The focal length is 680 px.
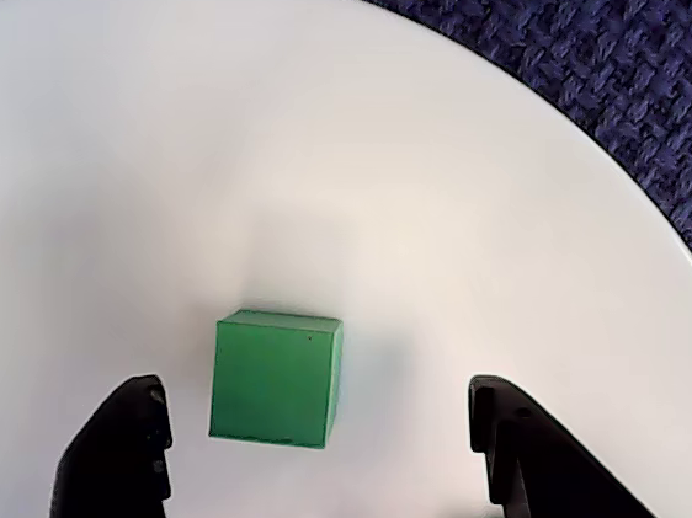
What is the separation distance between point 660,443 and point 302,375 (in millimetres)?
79

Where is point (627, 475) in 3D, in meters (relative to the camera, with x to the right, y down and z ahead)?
(0.060, 0.047, 0.128)

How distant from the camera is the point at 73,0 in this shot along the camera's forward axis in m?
0.124

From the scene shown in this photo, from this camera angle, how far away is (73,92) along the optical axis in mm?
131

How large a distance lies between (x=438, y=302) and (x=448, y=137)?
0.032 metres

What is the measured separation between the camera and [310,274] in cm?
13.3

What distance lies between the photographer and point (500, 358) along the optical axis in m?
0.130

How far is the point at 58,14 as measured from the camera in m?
0.125

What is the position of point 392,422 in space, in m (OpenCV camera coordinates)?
(0.009, 0.032, 0.131)

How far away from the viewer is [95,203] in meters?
0.135

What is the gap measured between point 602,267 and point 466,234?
0.096 feet

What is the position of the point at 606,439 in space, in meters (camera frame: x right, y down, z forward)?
(0.054, 0.038, 0.128)

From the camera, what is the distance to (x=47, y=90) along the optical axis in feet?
0.428

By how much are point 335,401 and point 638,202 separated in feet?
0.239

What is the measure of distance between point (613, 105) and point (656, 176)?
0.018m

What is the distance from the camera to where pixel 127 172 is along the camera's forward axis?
0.134 meters

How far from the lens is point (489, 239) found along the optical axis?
0.429ft
